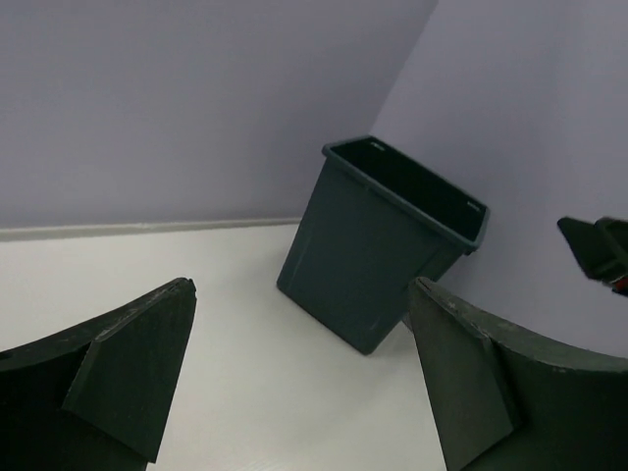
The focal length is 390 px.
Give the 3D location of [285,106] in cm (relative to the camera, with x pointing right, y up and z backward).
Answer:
(-7.1, 30.0, -85.5)

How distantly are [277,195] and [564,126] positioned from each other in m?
0.673

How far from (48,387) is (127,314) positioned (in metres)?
0.035

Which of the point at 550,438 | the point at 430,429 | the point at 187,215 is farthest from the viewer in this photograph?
the point at 187,215

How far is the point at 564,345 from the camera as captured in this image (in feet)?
0.271

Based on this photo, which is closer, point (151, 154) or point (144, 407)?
point (144, 407)

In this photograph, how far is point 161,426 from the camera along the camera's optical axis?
119 millimetres

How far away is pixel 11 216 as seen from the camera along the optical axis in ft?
2.234

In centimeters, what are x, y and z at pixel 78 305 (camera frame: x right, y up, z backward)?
(-38.1, -10.3, -60.7)

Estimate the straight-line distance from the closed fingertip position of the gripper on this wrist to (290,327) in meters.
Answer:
0.642

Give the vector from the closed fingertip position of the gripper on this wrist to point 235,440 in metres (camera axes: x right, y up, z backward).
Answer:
(-0.111, -0.272, -0.402)

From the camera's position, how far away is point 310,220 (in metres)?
0.740

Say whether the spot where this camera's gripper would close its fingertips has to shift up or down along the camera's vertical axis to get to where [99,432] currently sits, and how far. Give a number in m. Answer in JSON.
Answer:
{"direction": "down", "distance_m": 0.026}

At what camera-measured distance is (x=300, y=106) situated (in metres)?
0.878

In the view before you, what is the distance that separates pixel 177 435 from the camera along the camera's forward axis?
523 mm

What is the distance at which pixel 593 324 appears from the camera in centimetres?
71.8

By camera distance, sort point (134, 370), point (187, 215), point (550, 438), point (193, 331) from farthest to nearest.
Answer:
point (187, 215) → point (193, 331) → point (134, 370) → point (550, 438)

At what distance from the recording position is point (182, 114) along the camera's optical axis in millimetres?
730

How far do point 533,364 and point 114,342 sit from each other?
89 mm

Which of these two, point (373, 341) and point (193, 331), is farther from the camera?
point (373, 341)

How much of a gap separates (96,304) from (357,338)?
0.484m

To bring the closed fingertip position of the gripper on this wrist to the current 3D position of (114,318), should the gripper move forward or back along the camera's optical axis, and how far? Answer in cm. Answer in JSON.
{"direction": "back", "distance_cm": 5.0}

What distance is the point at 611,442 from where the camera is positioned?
52 mm

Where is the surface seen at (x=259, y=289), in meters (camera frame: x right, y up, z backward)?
(-0.121, -0.103, -0.815)

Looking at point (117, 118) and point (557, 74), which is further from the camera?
point (557, 74)

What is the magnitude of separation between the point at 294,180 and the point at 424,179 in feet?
1.179

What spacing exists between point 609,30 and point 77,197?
1010 millimetres
